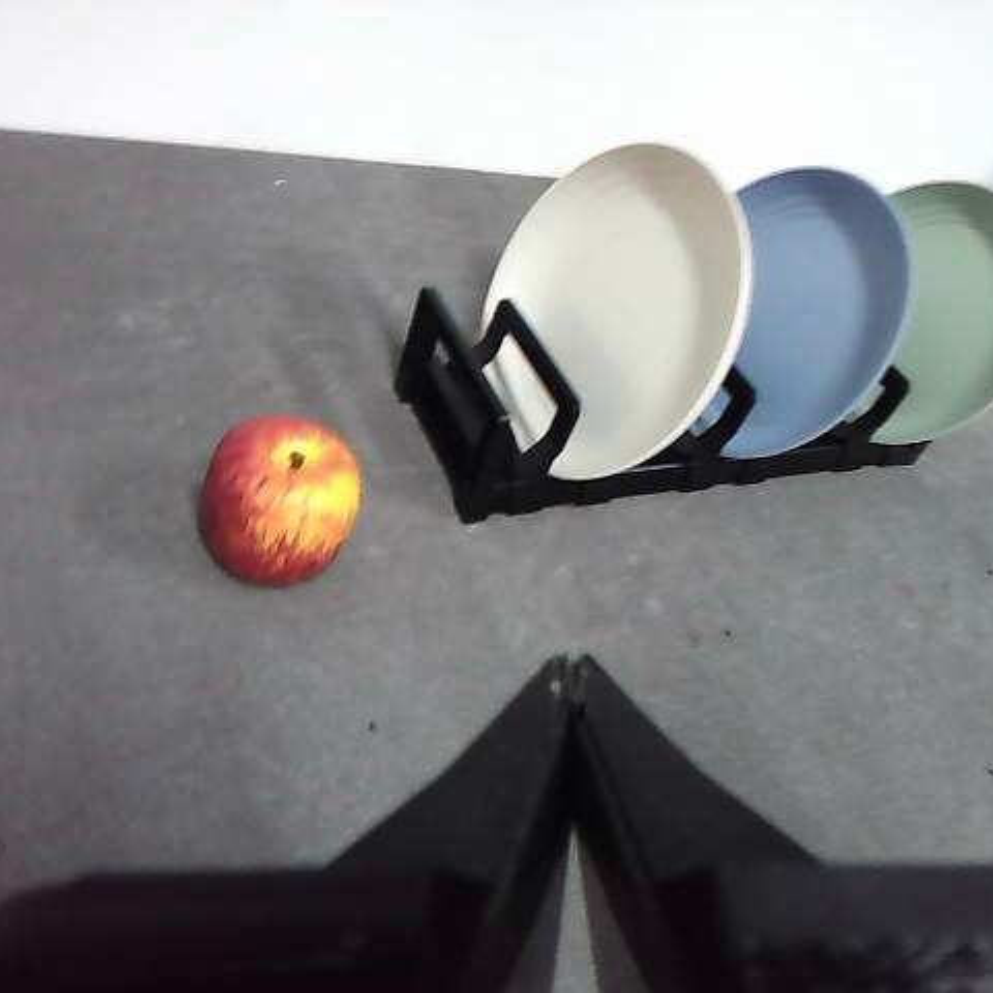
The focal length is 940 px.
Q1. For someone facing the lens head-on, which arm, right or left, could reach the blue plate @ (832, 269) without crossing their body?
A1. left

Q2. To get the apple out of the picture by the shortest sideways route, do I slide it right or left?
A2. left

